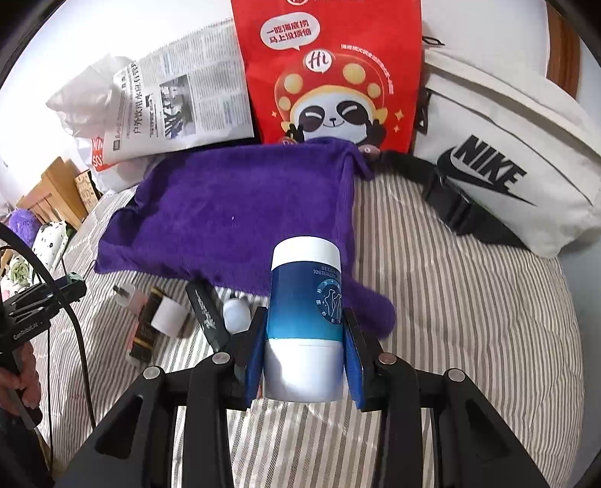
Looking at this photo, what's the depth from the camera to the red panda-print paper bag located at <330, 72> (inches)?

9.2 inches

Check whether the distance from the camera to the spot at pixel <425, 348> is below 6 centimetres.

no

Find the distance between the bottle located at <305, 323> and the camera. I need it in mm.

89 millimetres

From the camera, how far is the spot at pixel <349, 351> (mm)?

85 millimetres

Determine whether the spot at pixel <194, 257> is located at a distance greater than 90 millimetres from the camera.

yes

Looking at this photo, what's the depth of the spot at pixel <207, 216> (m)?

0.284 metres

